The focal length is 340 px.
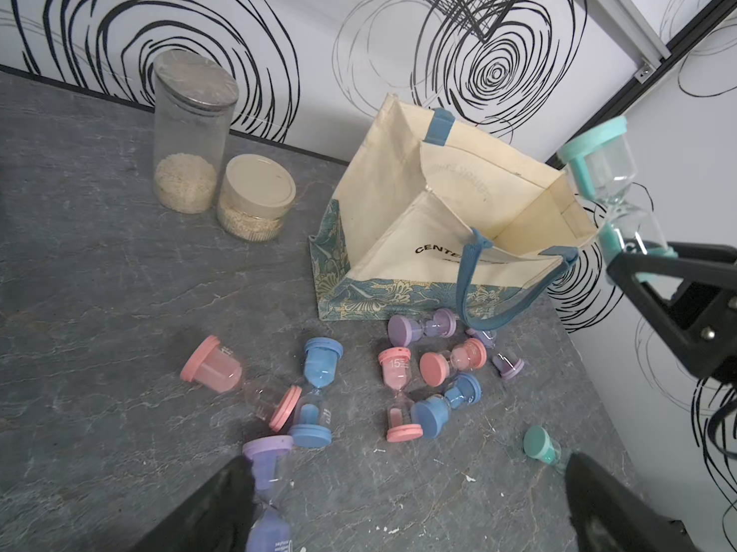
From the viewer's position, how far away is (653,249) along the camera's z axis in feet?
0.643

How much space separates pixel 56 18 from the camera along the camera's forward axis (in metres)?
0.434

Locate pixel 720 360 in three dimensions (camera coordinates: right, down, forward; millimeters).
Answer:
(202, 45, 169)

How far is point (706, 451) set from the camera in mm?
534

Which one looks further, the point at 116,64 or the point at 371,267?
the point at 116,64

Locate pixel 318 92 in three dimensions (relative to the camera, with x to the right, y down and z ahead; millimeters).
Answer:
(-78, -283, 563)

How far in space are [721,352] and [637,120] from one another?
70.2 cm

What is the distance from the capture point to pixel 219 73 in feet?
1.159

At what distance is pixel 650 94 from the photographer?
2.058ft

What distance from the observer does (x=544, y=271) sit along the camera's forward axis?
505mm

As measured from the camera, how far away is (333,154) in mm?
661

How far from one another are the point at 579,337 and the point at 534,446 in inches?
15.02

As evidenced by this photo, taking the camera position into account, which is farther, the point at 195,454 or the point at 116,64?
the point at 116,64

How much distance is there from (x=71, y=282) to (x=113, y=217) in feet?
0.265

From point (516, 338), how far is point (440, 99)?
447mm

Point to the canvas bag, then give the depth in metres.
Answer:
[399, 180], 0.332 metres

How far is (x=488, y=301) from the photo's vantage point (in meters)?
0.540

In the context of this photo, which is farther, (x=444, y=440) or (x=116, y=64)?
(x=116, y=64)
